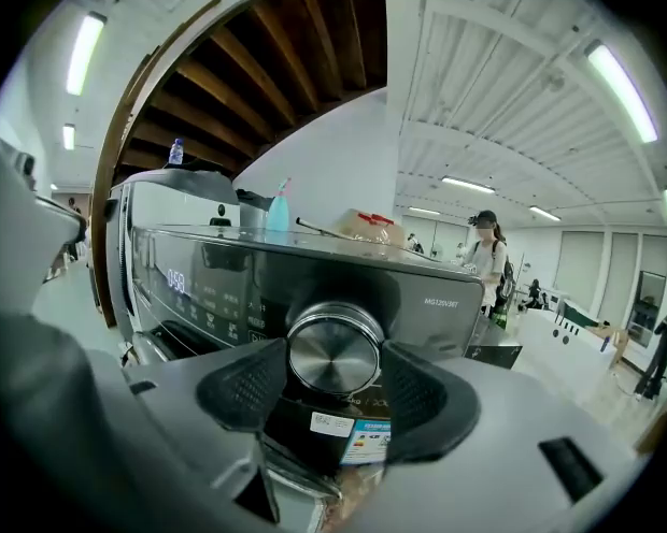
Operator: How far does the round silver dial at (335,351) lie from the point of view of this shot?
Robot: I'd say 9.5cm.
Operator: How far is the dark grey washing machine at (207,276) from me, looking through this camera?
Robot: Around 12.1cm.
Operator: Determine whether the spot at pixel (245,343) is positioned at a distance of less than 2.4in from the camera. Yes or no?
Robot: No.
